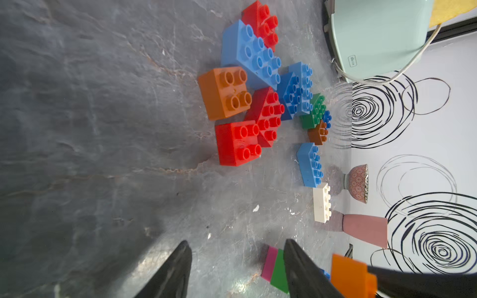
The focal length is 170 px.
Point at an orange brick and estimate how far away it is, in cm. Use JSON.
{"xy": [226, 96], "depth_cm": 11.9}
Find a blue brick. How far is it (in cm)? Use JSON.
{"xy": [246, 52], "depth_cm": 13.1}
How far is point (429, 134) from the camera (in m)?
0.569
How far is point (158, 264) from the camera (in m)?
0.102
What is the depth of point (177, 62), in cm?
11.1
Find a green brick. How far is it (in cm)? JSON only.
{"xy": [279, 281], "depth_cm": 17.2}
